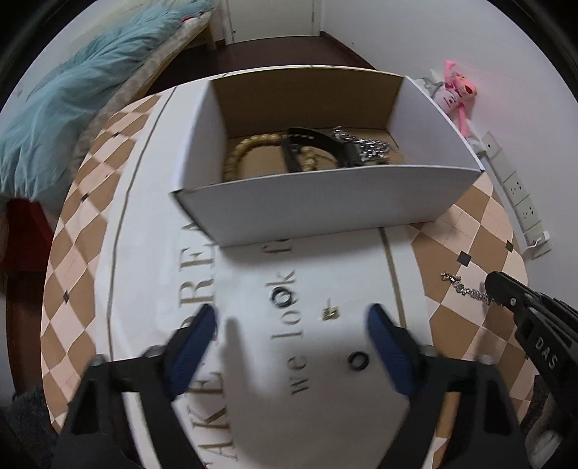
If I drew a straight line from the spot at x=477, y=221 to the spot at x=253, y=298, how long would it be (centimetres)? Approximately 21.7 centimetres.
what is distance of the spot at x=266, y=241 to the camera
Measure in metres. Approximately 0.155 metres.
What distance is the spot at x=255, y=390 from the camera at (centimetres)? Approximately 11.7 centimetres.
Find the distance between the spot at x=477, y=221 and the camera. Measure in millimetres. Approximately 160 millimetres.
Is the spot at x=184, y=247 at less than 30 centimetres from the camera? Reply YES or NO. YES.
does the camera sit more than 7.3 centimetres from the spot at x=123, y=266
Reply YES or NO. YES.
